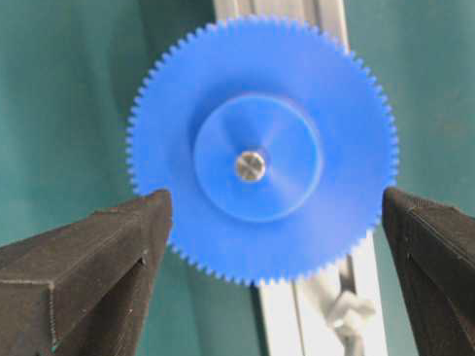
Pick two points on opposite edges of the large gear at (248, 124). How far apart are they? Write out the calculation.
True span ≈ 12.3 cm
Opposite edges: (188, 34), (337, 259)
Apparent span = √((337 - 188)² + (259 - 34)²) = 270 px
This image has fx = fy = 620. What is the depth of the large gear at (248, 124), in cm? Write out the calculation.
Depth = focal length × true span / apparent span = 620 × 12.3 / 270 = 28.2 cm
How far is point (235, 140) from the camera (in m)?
0.272
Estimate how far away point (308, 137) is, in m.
0.273
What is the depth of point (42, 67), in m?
0.338
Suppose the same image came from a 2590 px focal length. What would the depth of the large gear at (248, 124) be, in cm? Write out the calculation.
Depth = focal length × true span / apparent span = 2590 × 12.3 / 270 = 118.0 cm
